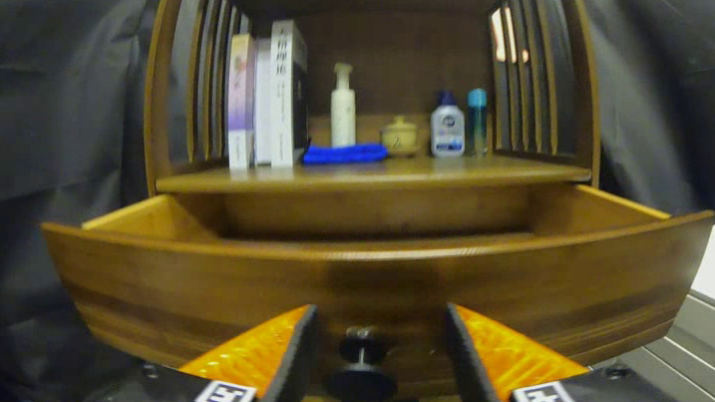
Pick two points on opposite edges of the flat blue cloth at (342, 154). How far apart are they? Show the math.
Actual size ≈ 13.7 cm
Opposite edges: (302, 156), (388, 153)
Size in pixels = √((388 − 302)² + (156 − 153)²) = 86 px
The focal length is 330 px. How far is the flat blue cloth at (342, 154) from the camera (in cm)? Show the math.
Depth = focal length × actual size ÷ size in pixels = 330 × 13.7 ÷ 86 = 52.6 cm
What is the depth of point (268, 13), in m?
0.578
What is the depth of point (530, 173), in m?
0.359
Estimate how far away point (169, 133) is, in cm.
34.3
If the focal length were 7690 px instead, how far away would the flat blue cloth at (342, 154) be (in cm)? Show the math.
Depth = focal length × actual size ÷ size in pixels = 7690 × 13.7 ÷ 86 = 1225.0 cm
